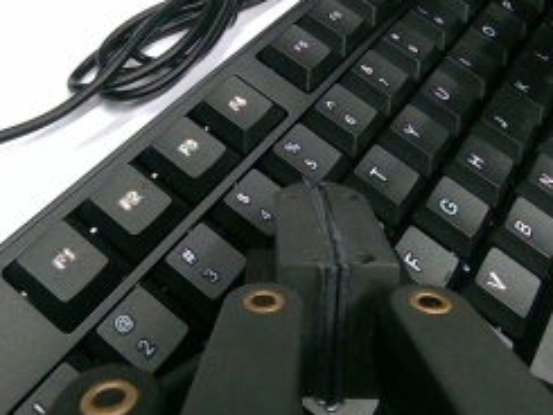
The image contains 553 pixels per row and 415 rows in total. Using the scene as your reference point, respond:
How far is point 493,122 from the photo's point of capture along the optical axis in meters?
0.141

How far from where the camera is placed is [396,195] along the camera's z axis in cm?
12.2

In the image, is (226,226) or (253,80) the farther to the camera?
(253,80)

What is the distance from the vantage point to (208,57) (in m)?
0.161

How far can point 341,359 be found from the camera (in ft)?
0.252

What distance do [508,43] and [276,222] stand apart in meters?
0.119

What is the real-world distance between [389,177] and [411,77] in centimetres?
4.0

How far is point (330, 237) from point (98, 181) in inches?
2.36

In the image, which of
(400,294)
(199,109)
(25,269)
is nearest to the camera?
(400,294)

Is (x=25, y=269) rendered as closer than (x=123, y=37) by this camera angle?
Yes

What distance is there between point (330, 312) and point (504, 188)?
0.271ft

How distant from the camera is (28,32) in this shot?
0.153 metres

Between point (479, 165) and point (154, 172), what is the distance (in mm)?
85

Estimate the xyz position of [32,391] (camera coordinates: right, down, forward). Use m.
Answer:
(-0.045, 0.034, 0.091)

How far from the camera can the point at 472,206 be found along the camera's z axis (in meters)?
0.125

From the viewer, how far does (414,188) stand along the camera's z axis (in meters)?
0.125

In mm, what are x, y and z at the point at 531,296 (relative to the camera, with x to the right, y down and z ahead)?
(60, 21, 116)

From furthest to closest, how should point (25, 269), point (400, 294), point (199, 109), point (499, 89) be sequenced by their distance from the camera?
1. point (499, 89)
2. point (199, 109)
3. point (25, 269)
4. point (400, 294)

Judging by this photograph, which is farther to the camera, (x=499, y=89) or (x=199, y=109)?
(x=499, y=89)

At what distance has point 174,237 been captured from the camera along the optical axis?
108mm

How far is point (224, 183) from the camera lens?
0.117 m

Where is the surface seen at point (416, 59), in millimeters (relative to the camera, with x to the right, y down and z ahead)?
(42, -45, 146)

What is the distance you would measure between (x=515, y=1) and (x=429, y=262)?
11.3 centimetres
